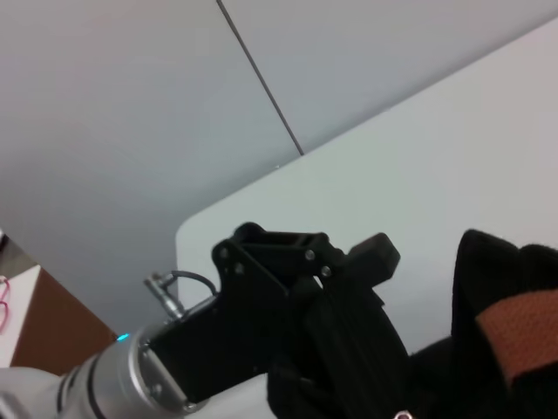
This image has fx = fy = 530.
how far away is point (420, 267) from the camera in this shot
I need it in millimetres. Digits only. 452
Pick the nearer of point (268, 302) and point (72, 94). point (268, 302)
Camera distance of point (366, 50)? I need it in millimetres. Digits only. 625
